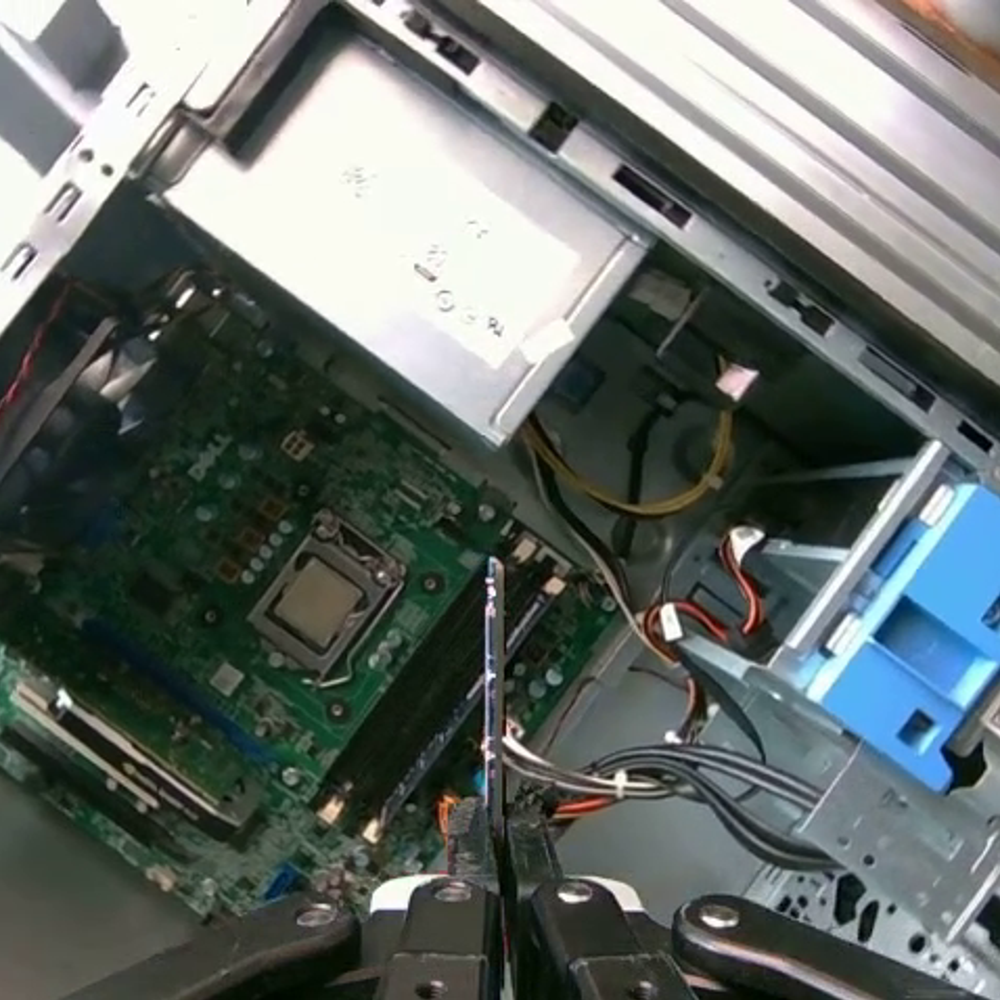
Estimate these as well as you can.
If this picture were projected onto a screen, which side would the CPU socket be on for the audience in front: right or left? left
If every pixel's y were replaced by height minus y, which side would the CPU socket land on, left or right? left
